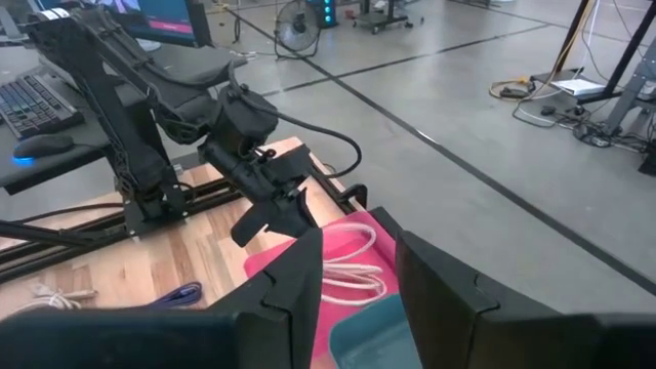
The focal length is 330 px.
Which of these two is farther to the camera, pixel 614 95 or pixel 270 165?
pixel 614 95

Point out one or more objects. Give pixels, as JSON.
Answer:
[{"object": "pink bin", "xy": [272, 257]}]

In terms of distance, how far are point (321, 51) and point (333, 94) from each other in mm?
1284

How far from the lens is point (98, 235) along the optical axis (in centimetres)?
68.5

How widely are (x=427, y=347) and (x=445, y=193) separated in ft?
7.35

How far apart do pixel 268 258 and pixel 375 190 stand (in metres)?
1.70

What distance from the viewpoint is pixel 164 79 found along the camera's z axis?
46.5 cm

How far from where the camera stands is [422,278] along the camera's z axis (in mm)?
82

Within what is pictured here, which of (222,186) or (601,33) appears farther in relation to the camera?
(601,33)

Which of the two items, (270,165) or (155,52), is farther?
(155,52)

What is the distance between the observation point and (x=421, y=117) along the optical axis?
295.9 cm

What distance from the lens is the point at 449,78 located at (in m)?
3.60

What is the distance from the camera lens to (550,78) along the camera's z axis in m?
3.38

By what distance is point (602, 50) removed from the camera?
12.365ft

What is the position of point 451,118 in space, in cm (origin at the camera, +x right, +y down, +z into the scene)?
(109.3, -59.0, 295.3)

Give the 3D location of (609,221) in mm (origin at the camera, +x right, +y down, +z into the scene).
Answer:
(1671, 218, 1971)

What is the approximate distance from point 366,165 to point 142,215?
6.107 ft

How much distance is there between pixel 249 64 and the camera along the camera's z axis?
4039 mm
